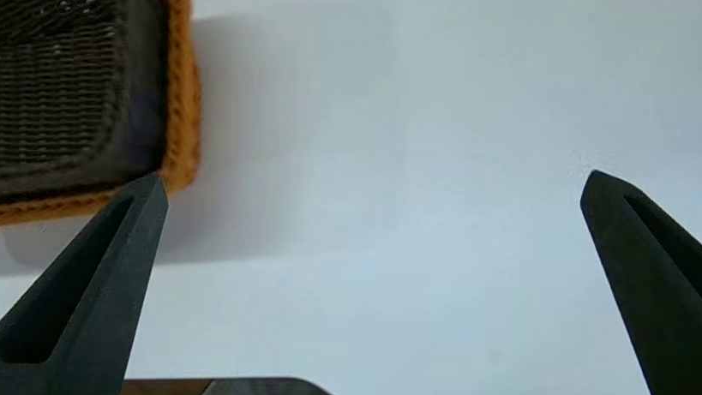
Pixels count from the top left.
### From where the camera stands, is pixel (236,40) or pixel (213,332) closer?
A: pixel (236,40) B: pixel (213,332)
B: pixel (213,332)

### I need to know if pixel (194,26) is closer than 960mm to the camera.
A: Yes B: No
A: Yes

### What's the camera's distance to pixel (286,240)?
A: 205mm B: 96mm C: 438mm
C: 438mm

### What's the depth of pixel (368,195) in this frame?
A: 433mm B: 636mm C: 294mm
A: 433mm

### What's the camera's distance to pixel (159,272)?
A: 455mm B: 823mm C: 251mm D: 139mm
A: 455mm

### How far does pixel (213,332) sit from pixel (368,195)?
A: 93mm B: 164mm
B: 164mm

### Estimate the true distance between pixel (159,272) and pixel (194,26).
A: 501mm B: 231mm
B: 231mm

